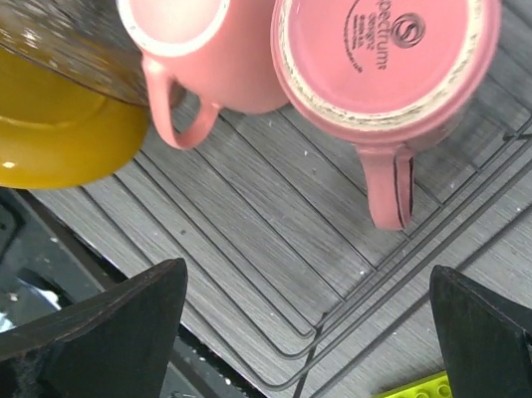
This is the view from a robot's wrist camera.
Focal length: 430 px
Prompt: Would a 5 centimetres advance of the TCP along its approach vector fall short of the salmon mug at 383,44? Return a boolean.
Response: True

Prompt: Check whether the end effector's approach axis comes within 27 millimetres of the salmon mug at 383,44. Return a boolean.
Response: False

